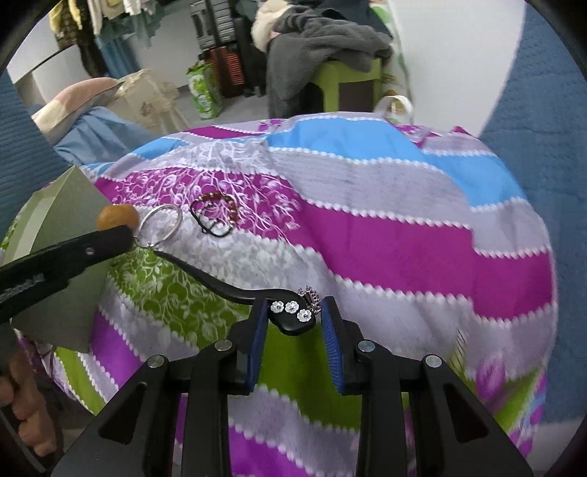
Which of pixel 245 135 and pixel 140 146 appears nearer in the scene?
pixel 245 135

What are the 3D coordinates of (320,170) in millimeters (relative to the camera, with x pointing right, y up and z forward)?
(29, 75, 218)

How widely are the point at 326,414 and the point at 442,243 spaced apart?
6.17 inches

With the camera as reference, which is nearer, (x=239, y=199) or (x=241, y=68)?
(x=239, y=199)

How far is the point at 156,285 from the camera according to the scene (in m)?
0.181

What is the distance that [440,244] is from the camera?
6.18 inches

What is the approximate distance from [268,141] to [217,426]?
0.256m

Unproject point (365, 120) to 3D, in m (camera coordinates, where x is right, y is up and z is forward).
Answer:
(0.084, 0.142, 0.221)

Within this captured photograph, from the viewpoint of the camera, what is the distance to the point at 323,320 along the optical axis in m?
0.108

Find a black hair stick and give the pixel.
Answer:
[235,290]

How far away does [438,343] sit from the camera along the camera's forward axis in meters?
0.124

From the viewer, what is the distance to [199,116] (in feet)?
4.158

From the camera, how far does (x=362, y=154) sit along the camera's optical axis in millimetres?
210

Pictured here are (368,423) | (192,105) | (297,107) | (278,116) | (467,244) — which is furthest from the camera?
(192,105)

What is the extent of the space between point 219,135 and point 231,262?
0.293 metres

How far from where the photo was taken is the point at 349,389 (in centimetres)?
6.5

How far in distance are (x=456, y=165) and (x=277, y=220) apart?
0.662ft

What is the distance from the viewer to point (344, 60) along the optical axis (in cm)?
40.4
